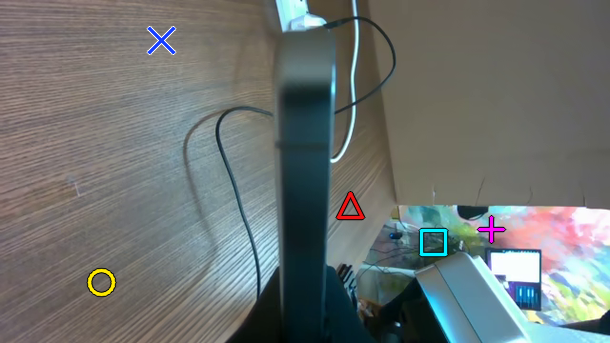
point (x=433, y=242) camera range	241.2 cm
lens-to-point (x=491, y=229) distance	222.0 cm
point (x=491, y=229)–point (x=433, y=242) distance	41.8 cm
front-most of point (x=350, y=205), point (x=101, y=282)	point (x=101, y=282)
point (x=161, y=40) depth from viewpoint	30.7 cm
